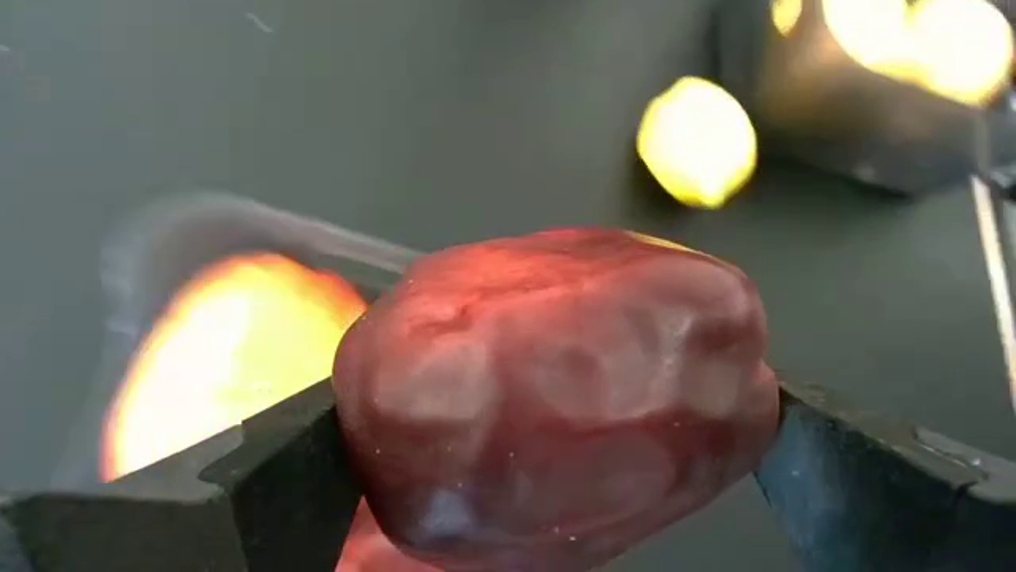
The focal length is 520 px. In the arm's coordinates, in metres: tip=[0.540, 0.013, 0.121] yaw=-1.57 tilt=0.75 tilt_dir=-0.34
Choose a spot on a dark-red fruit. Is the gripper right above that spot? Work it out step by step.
Dark-red fruit: pixel (554, 390)
Where the gripper would land: (559, 380)
Offset right in the image: about -0.018 m
Offset up in the image: about -0.009 m
Image right, in the arm's axes = (cos(yaw), sin(yaw)) = (cos(-1.57), sin(-1.57)) = (0.001, -1.000)
Image up, in the arm's axes = (-sin(yaw), cos(yaw)) = (1.000, 0.001)
Move = offset right * image right + offset up * image up = -0.018 * (0.001, -1.000) + (-0.009) * (1.000, 0.001) = (-0.009, 0.018) m
Target = tip + move = (0.540, 0.013) + (-0.009, 0.018) = (0.531, 0.031) m
Length of the move = sqrt((-0.009)^2 + 0.018^2) = 0.02012 m
Lined up (within 0.02 m)? 0.02012 >= 0.02, so no
